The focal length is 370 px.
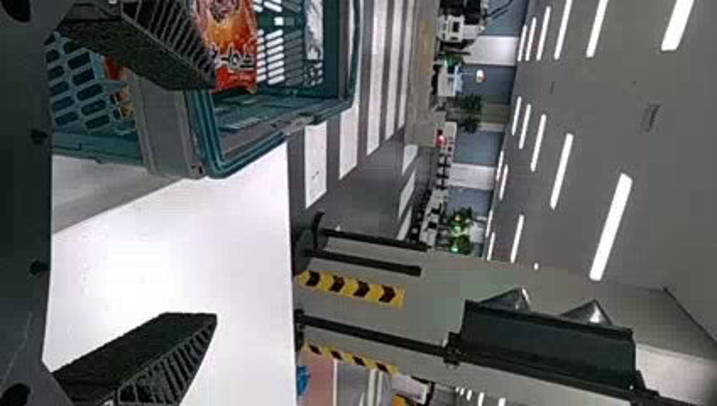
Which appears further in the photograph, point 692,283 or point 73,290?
point 692,283

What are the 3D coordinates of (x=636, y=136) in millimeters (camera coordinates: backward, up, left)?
(-3628, 651, -2776)

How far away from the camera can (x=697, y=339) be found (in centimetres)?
225.2

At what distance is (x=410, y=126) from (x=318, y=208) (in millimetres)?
4118

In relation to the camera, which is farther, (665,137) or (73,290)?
(665,137)

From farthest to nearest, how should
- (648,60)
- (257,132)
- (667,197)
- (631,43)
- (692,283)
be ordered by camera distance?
(631,43) → (648,60) → (667,197) → (692,283) → (257,132)

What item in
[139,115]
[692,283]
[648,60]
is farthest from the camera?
[648,60]

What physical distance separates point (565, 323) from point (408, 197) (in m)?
6.755

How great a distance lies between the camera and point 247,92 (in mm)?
475

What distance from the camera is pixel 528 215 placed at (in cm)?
793.0

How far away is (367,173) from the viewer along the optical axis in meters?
4.439

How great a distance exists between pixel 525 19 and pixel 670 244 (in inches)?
497.85

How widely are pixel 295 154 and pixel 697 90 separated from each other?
3.064 meters

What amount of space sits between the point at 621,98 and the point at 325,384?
14.323 feet

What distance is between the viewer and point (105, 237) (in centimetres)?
33.4

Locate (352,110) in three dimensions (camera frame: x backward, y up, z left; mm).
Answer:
(-3472, 856, 58)

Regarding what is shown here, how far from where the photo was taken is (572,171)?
5.497 metres

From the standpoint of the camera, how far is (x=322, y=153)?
2875mm

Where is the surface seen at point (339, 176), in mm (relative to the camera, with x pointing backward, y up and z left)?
(-3366, 224, 179)

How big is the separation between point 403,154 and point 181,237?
6.493m

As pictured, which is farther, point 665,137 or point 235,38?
point 665,137

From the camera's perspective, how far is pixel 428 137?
6651 mm

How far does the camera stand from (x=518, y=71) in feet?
41.942
